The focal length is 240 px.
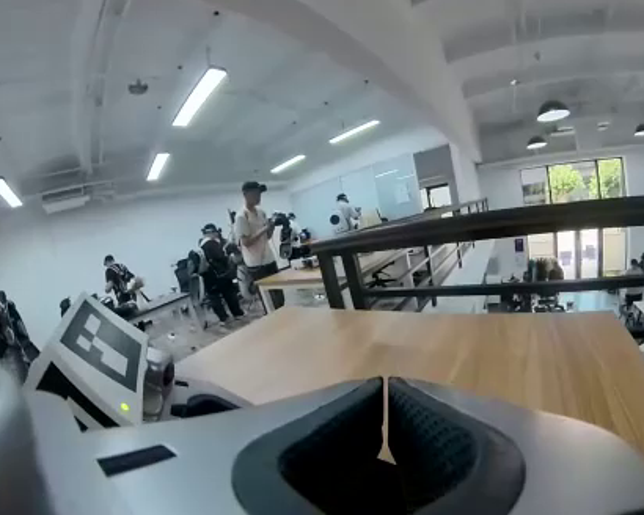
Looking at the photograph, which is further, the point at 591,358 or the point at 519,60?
the point at 519,60

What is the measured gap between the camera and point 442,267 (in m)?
2.25

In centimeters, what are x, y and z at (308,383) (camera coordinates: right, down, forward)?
(-3.9, 27.2, 48.8)

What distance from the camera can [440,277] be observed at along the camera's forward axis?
2.16m

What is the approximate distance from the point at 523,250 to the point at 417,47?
5564 millimetres

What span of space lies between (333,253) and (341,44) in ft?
4.29

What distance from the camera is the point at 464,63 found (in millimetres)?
2881

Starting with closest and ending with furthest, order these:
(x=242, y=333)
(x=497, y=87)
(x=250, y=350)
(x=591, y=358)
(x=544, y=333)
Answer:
(x=591, y=358)
(x=544, y=333)
(x=250, y=350)
(x=242, y=333)
(x=497, y=87)

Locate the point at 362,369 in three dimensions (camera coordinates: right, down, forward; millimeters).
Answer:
(78, 242, 477)

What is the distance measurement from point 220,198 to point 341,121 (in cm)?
350.9

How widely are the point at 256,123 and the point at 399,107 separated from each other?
3.11 m

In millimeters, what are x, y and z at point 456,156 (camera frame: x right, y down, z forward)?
(2721, -2205, 4237)

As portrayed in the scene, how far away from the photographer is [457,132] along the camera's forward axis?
10.264 ft

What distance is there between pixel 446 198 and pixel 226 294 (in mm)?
4642

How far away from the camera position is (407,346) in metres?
0.51

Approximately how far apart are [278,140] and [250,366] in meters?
6.39

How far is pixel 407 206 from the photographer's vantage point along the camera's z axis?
4980 mm

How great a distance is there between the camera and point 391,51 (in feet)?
4.91

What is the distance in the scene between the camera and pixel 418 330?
1.828ft

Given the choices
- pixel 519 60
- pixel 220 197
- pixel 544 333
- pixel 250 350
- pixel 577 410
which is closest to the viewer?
pixel 577 410

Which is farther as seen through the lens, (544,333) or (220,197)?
(220,197)

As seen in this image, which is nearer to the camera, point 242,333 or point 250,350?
point 250,350

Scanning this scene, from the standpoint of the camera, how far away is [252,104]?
4.12 meters
